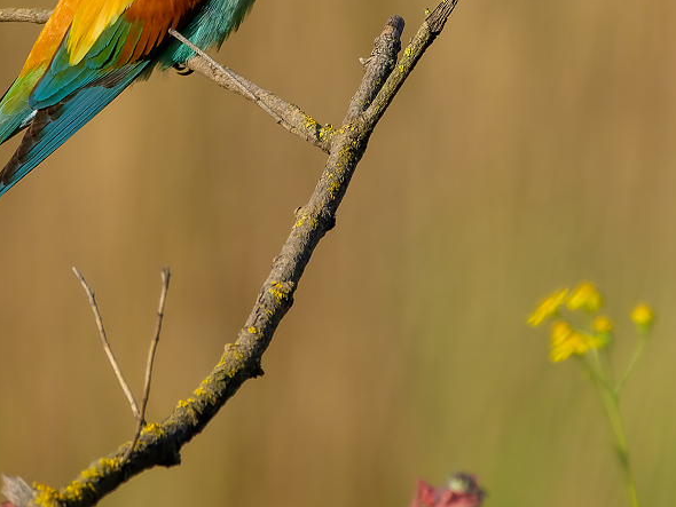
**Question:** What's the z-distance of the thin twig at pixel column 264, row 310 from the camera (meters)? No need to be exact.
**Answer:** 0.68 m.

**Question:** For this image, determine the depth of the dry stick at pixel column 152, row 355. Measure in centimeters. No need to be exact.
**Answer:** 61 cm.

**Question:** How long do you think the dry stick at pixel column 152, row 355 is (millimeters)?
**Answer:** 70 mm.

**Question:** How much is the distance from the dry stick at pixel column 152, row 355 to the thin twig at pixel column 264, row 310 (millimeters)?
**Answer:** 79 mm.

